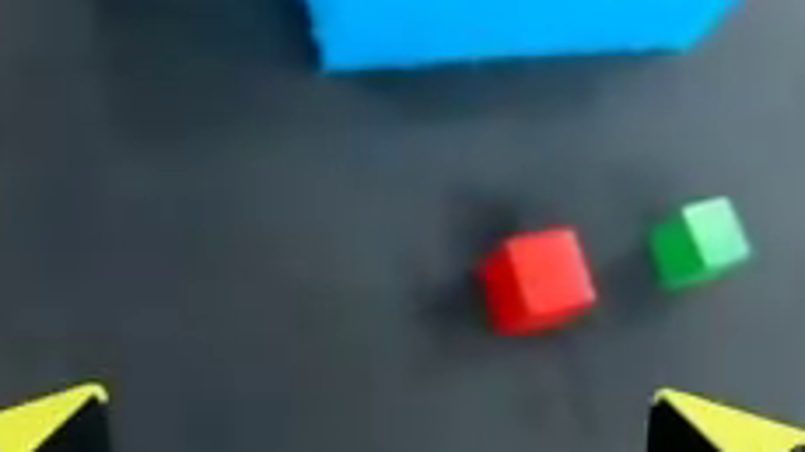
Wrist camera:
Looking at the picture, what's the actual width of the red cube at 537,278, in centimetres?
Approx. 4 cm

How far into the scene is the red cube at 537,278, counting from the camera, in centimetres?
Approx. 27 cm

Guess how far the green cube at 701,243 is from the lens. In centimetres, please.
Approx. 30 cm

